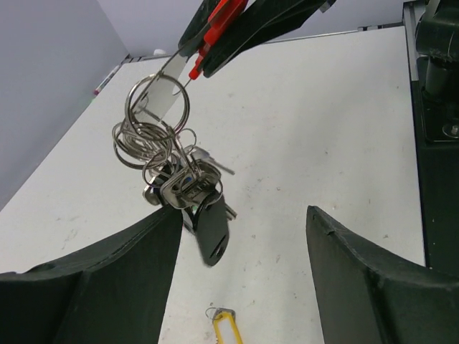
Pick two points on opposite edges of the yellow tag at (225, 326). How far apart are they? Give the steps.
True size ≈ 2.5 cm
Endpoints: (213, 329), (236, 324)
Apparent size = √((236 - 213)² + (329 - 324)²) = 24 px
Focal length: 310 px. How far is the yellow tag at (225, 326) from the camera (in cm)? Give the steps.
Depth = focal length × true size / apparent size = 310 × 2.5 / 24 = 32.3 cm
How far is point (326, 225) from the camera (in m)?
0.113
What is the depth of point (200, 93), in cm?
64.9
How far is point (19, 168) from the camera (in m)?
0.649
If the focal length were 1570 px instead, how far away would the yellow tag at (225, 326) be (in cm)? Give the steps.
Depth = focal length × true size / apparent size = 1570 × 2.5 / 24 = 163.5 cm
